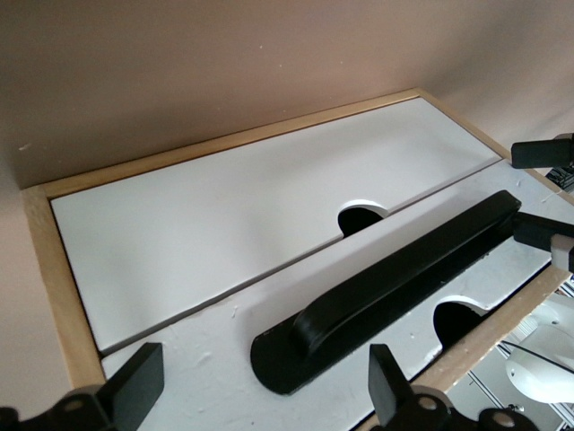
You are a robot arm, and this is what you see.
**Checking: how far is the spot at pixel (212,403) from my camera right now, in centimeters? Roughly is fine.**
Estimated at 15 centimeters.

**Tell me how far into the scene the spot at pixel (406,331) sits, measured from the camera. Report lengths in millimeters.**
Close to 189 millimeters.

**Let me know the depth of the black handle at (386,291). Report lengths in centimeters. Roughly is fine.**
18 centimeters or so.

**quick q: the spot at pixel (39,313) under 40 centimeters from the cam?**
Yes

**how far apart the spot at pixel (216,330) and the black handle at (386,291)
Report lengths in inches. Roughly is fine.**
Estimated: 4 inches.

